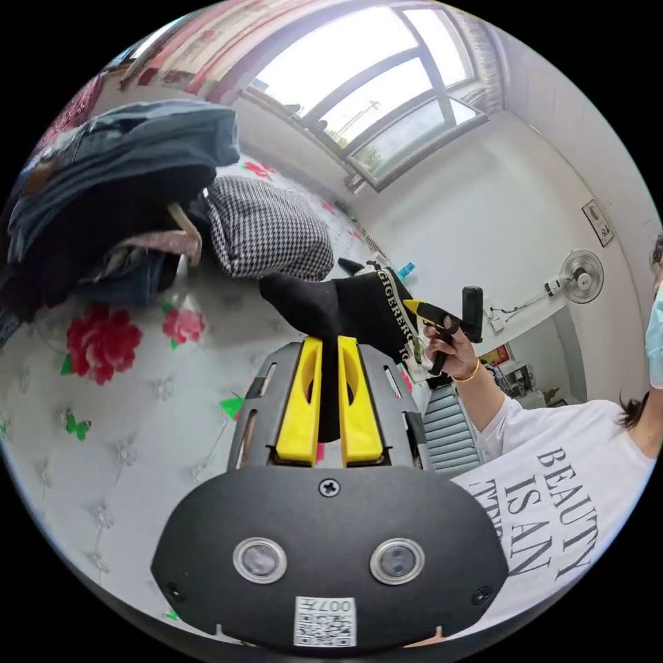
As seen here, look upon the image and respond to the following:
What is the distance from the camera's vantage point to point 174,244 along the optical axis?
195mm

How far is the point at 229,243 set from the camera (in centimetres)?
30.2

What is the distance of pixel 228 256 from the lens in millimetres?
303

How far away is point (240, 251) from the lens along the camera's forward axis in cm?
30.0

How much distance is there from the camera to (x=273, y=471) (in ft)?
0.16

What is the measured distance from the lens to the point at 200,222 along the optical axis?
250mm

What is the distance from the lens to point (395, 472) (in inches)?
1.94

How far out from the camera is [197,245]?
24.1cm

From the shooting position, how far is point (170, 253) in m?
0.21
